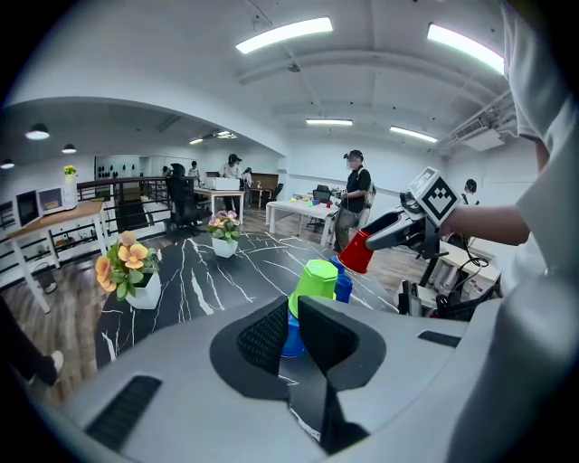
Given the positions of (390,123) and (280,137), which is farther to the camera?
(280,137)

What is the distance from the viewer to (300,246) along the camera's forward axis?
62.6 centimetres

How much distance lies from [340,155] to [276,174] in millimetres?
2261

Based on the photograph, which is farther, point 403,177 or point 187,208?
point 403,177

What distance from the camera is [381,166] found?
3500 mm

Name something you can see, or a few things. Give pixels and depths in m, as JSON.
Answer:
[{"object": "green cup", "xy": [317, 279], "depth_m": 0.169}]

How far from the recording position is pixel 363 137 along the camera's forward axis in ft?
11.408

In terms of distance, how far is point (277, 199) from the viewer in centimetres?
504.2

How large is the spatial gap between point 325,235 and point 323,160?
354.2cm

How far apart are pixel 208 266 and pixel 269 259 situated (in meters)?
0.200

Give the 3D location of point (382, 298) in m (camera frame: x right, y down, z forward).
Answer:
(0.272, 0.205, 0.339)

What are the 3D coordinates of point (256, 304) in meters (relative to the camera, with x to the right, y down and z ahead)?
(-0.024, 0.051, 0.087)

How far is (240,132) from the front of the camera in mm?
2707

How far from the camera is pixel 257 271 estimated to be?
39.8 cm

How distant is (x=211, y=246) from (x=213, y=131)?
544.3cm

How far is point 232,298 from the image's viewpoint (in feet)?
0.930

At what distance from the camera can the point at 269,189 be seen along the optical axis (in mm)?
4896

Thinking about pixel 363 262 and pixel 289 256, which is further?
pixel 289 256
